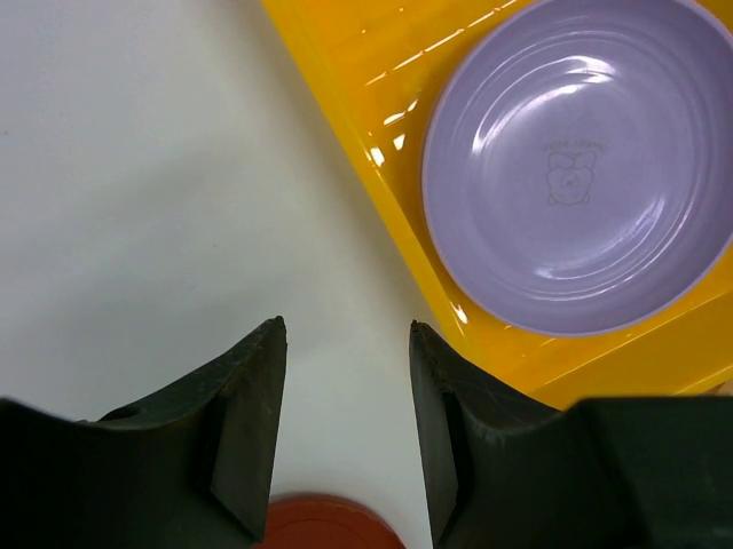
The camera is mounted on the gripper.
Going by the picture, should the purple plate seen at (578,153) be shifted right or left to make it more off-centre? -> Right.
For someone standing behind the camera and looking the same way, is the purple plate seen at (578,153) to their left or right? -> Right.
